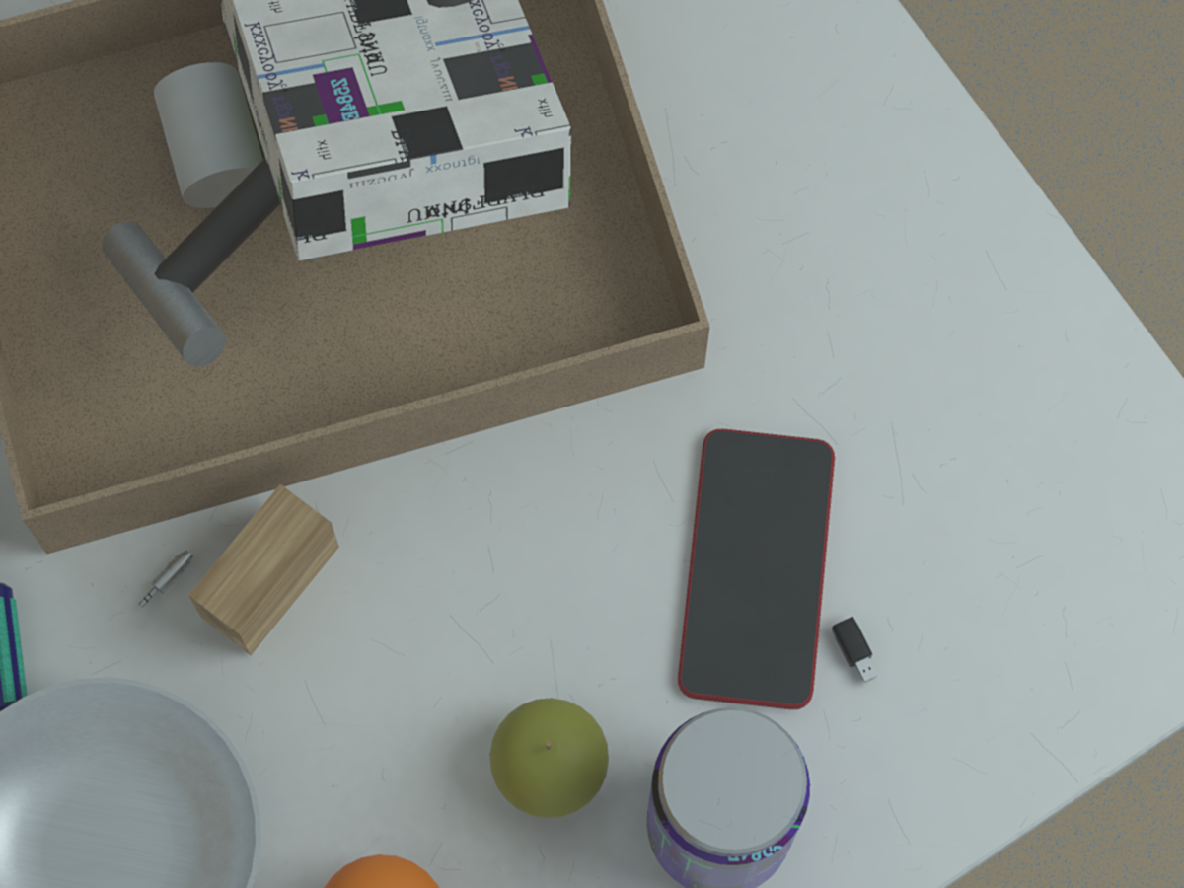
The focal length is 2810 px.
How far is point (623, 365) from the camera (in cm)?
161.4
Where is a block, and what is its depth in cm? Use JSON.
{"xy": [264, 569], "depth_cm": 157.1}
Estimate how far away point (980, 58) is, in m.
2.605
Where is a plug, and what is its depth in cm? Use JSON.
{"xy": [854, 647], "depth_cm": 160.2}
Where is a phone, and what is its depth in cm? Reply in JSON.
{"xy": [757, 569], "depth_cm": 162.0}
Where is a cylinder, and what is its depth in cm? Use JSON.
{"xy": [207, 131], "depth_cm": 164.7}
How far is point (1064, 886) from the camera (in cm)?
238.4
